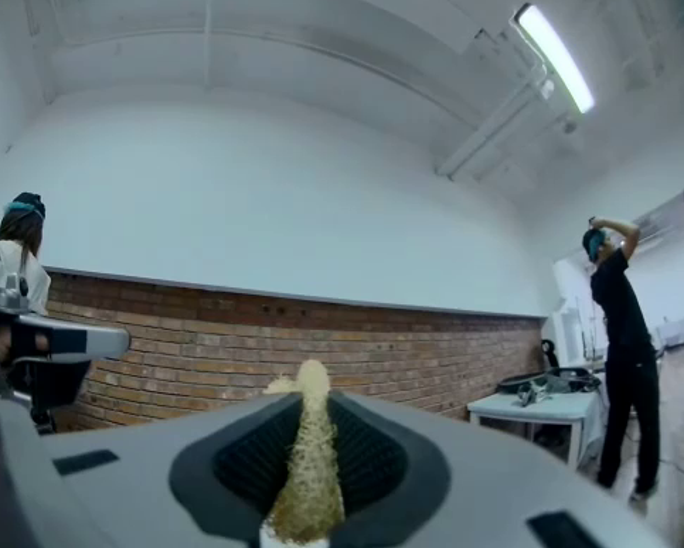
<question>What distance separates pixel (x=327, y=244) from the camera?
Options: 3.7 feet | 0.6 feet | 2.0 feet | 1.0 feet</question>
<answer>3.7 feet</answer>
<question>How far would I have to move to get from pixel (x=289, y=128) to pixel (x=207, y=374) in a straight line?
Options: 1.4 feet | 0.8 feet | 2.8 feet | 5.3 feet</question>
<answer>5.3 feet</answer>
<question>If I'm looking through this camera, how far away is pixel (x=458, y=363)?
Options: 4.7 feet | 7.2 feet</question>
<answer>4.7 feet</answer>
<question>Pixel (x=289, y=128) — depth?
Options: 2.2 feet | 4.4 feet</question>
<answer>4.4 feet</answer>
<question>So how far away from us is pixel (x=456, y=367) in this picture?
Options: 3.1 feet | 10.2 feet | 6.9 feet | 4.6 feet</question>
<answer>4.6 feet</answer>
